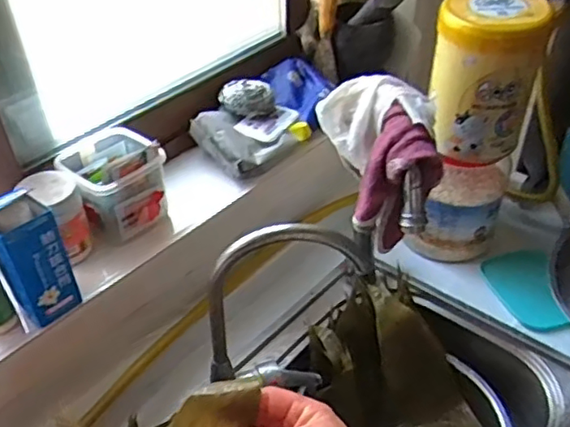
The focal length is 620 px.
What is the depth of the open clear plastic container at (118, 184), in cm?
73.7
